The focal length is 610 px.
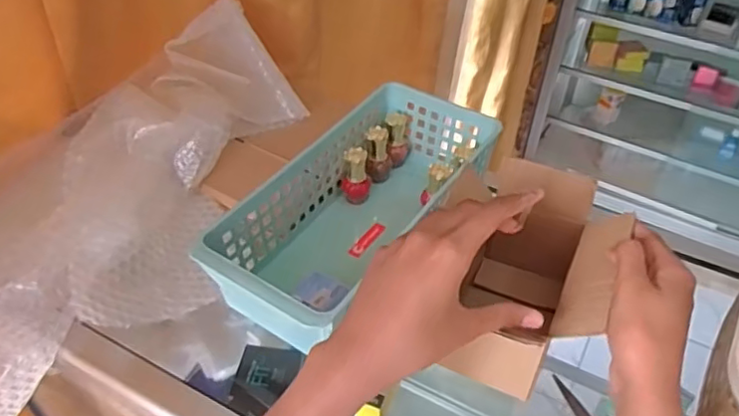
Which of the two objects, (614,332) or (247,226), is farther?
(247,226)

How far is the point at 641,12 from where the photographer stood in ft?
5.445

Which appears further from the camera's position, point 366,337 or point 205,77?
point 205,77

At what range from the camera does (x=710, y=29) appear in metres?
1.605

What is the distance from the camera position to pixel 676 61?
1.707 metres

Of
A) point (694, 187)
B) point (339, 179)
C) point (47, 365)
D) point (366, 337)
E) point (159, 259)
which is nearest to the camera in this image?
point (366, 337)

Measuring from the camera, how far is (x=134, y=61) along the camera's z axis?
70.1 cm

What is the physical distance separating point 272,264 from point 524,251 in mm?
232

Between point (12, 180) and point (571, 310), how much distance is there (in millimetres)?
554

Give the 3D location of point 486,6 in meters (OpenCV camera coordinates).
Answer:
(0.247, -0.426, 1.282)

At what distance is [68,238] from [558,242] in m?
0.414

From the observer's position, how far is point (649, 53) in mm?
1736

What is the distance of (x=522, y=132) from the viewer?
1.904 m

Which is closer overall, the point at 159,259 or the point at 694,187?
the point at 159,259

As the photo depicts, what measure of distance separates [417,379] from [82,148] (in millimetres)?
604

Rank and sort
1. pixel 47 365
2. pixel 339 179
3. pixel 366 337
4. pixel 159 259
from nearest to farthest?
pixel 366 337 < pixel 47 365 < pixel 159 259 < pixel 339 179

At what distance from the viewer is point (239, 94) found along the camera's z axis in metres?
0.661

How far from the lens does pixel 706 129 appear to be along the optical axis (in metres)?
1.763

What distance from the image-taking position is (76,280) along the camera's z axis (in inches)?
19.62

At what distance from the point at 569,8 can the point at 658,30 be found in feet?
0.831

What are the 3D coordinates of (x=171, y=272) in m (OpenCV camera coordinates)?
(-0.180, 0.058, 0.552)

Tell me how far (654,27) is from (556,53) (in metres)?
0.263

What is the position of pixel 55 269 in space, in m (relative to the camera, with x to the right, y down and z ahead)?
(-0.273, 0.053, 0.526)
